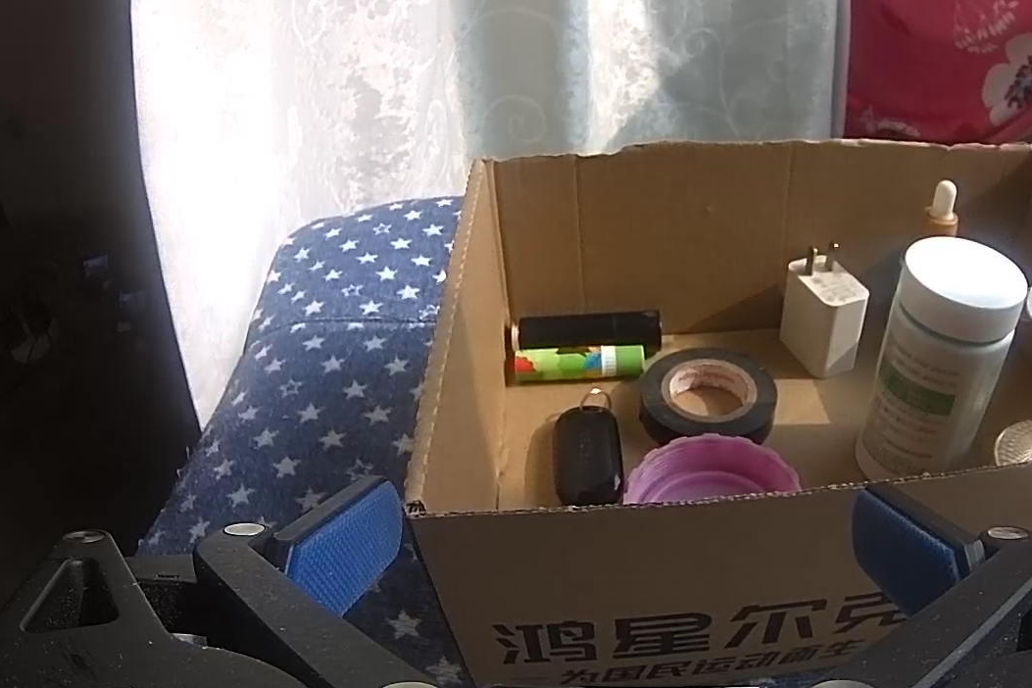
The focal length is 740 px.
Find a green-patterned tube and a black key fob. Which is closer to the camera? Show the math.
Green-patterned tube: pixel (573, 362), depth ≈ 36.3 cm
Black key fob: pixel (587, 454), depth ≈ 31.4 cm
Depths: 31.4 < 36.3
Closer: black key fob
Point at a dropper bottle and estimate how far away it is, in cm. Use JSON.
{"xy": [943, 207], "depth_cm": 34.2}
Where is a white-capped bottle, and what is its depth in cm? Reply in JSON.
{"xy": [943, 358], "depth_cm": 25.8}
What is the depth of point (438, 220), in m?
0.512
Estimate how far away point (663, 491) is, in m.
0.302
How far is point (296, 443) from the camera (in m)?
0.331
